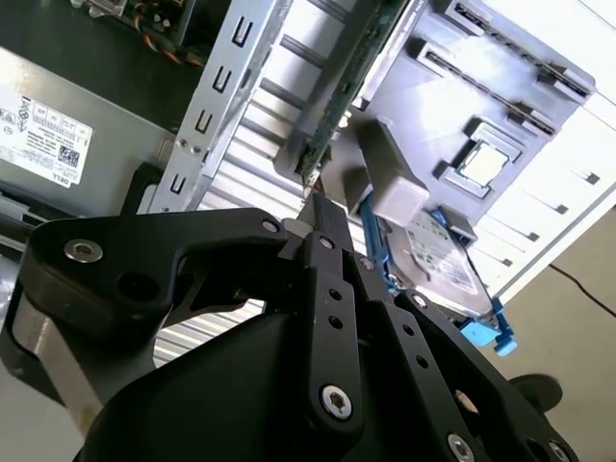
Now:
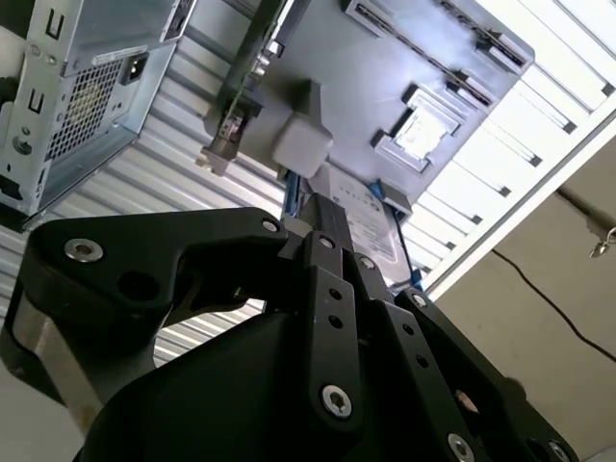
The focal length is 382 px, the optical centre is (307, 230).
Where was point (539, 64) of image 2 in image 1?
[602, 94]
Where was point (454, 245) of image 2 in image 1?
[511, 262]
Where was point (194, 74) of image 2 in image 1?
[266, 120]
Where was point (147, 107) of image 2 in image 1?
[222, 153]
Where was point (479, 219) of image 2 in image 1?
[536, 237]
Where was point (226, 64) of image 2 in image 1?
[296, 109]
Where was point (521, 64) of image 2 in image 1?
[585, 94]
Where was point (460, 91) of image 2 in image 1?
[524, 123]
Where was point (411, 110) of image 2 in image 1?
[474, 142]
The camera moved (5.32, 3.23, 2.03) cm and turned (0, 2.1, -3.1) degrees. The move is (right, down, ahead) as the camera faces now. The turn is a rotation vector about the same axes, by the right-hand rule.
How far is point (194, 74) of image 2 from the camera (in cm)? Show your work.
In image 1: (266, 120)
Lens distortion: small
Corrected for the turn = (266, 120) rotated by (0, -2.1, 3.1) degrees = (258, 117)
Shift in x = 258 - 194 = 64 px
Pixels from centre = 258 - 307 = -49 px
Depth = (focal length * move right - pixels from centre * move ahead) / shift = (382 * 5.32 - (-49) * 2.03) / 64 = (2032.24 - (-99.47)) / 64 = 2131.71 / 64 = 33.3 cm
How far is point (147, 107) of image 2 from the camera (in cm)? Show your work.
In image 1: (222, 153)
Lens distortion: small
Corrected for the turn = (222, 153) rotated by (0, -2.1, 3.1) degrees = (212, 147)
Shift in x = 212 - 147 = 65 px
Pixels from centre = 212 - 307 = -95 px
Depth = (focal length * move right - pixels from centre * move ahead) / shift = (382 * 5.32 - (-95) * 2.03) / 65 = (2032.24 - (-192.85)) / 65 = 2225.09 / 65 = 34.2 cm
